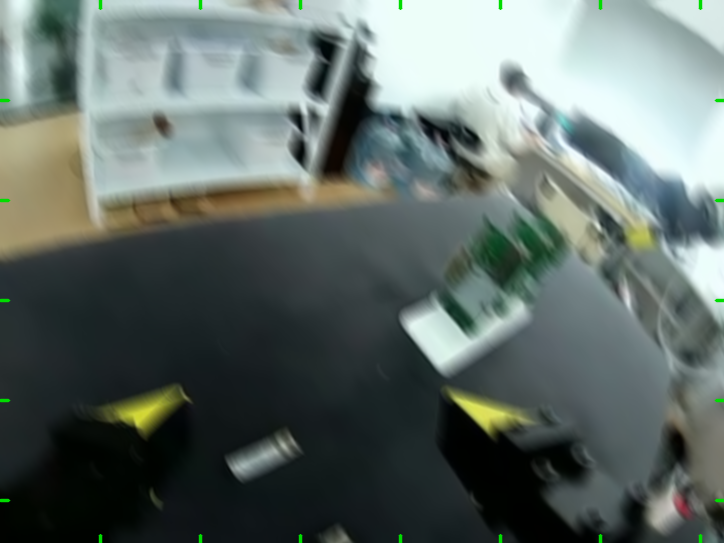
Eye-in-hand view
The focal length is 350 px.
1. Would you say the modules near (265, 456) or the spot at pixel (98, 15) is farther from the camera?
the spot at pixel (98, 15)
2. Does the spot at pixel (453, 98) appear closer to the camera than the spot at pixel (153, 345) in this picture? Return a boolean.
false
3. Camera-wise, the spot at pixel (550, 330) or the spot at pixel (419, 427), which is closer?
the spot at pixel (419, 427)
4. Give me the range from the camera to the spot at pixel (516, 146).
approximately 2.236 metres
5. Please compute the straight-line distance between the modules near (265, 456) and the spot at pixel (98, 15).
approximately 1.395 metres
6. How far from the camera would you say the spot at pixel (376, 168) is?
approximately 2.173 metres
